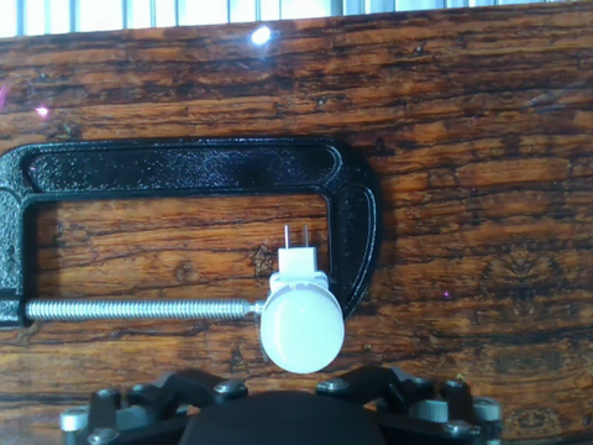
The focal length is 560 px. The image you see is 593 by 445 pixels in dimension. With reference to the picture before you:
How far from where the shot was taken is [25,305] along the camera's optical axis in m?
0.40

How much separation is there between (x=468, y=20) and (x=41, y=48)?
12.68 inches

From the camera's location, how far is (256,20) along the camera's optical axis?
421mm

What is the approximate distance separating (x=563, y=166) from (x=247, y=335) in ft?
0.90

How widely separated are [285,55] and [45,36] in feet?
0.59

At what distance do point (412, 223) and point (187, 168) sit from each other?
0.570 ft

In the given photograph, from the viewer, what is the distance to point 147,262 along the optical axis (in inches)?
16.53

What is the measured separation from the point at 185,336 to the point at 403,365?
0.17 meters

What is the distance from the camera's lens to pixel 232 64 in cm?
41.9

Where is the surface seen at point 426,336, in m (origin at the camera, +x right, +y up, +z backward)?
(0.099, -0.087, -0.425)

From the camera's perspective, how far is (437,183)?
1.394 ft

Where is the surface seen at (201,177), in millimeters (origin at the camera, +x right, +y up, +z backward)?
(-70, 33, -410)

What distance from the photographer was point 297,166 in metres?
0.41

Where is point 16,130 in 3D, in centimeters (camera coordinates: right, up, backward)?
(-20.9, 6.9, -41.6)

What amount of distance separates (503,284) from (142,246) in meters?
0.28

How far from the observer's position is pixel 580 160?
1.405 ft

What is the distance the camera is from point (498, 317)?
16.81 inches

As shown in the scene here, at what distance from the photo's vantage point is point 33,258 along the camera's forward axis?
41.6 cm
